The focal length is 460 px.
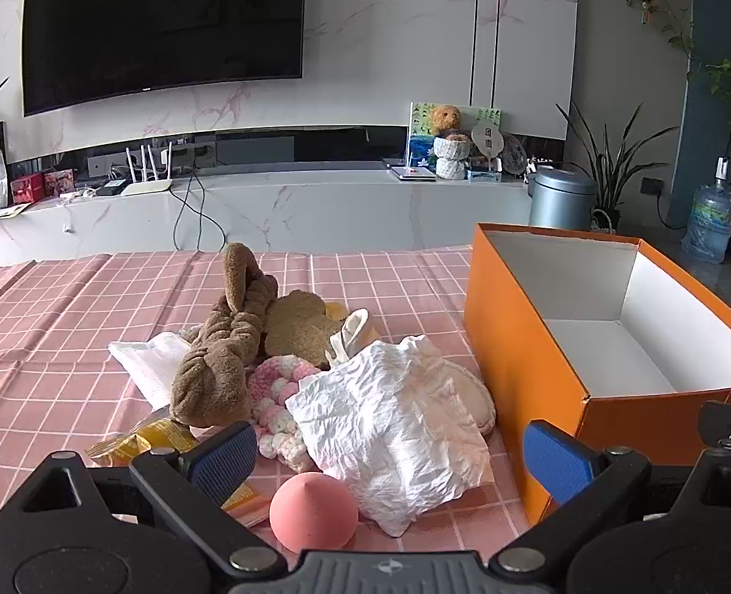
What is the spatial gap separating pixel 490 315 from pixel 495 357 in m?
0.039

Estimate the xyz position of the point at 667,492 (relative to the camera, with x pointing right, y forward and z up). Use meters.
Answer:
(0.068, 0.079, -0.044)

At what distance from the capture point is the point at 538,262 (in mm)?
483

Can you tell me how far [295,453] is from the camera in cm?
29.1

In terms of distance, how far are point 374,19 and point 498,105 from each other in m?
0.639

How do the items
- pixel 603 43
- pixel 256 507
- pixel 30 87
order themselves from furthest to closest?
pixel 603 43, pixel 30 87, pixel 256 507

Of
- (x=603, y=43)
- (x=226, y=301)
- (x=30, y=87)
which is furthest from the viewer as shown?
(x=603, y=43)

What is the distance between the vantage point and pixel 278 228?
5.379 feet

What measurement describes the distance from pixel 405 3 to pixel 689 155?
1701 mm

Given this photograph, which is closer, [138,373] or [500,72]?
[138,373]

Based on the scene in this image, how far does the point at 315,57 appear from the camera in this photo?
160.8 centimetres

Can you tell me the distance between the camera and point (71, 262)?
671 millimetres

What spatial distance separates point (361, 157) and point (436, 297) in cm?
140.3

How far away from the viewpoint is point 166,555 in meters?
0.058

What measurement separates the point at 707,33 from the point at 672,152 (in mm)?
758

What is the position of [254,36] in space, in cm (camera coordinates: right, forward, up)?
(-41.6, 144.5, 95.5)

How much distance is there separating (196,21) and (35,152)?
37.10 inches

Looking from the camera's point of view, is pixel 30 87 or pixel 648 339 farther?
pixel 30 87

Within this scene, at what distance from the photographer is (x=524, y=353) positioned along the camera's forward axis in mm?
308

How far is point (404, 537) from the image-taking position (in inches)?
10.31

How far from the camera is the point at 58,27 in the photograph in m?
1.261

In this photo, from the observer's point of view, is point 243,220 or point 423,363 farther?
point 243,220

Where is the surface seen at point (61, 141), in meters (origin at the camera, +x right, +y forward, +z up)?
(-1.322, 1.577, 0.684)
